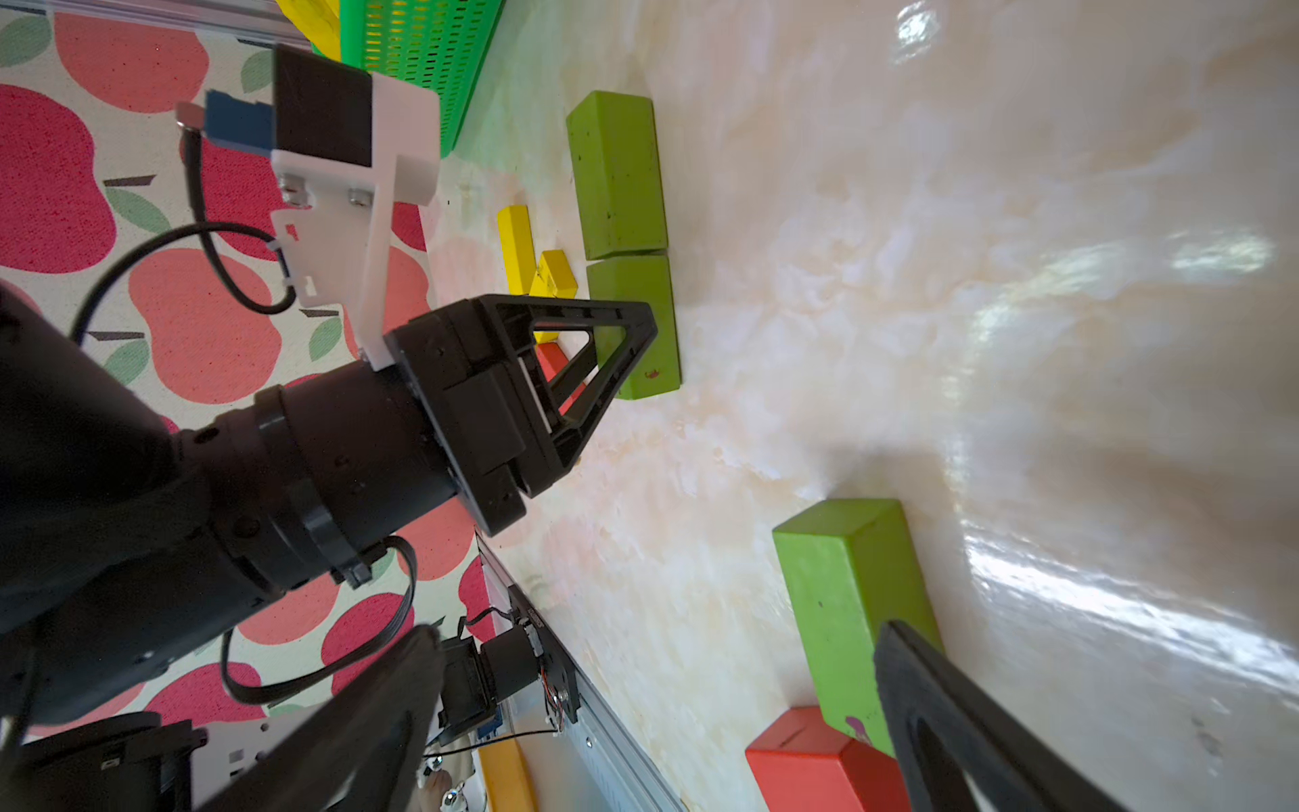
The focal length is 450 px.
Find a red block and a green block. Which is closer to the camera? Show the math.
Red block: at (814, 768), depth ≈ 15.9 cm
Green block: at (846, 551), depth ≈ 13.0 cm
Depths: 13.0 < 15.9
Closer to the camera: green block
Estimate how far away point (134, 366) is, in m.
0.56
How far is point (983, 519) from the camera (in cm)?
12.7
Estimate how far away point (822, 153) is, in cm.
14.5
